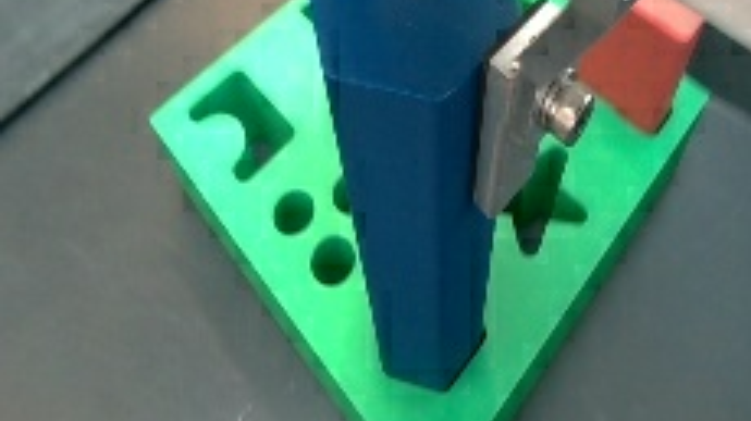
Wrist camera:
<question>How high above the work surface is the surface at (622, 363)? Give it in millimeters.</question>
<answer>0 millimetres</answer>
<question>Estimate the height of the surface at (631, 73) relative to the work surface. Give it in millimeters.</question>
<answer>72 millimetres</answer>
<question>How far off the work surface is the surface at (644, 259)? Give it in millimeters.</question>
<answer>0 millimetres</answer>
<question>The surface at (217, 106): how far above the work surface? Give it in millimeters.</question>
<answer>38 millimetres</answer>
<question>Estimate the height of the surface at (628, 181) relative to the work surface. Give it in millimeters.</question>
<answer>49 millimetres</answer>
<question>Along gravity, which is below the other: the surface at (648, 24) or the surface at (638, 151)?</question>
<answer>the surface at (638, 151)</answer>
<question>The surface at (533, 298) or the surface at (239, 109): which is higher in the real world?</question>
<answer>the surface at (533, 298)</answer>
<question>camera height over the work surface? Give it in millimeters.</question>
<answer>263 millimetres</answer>
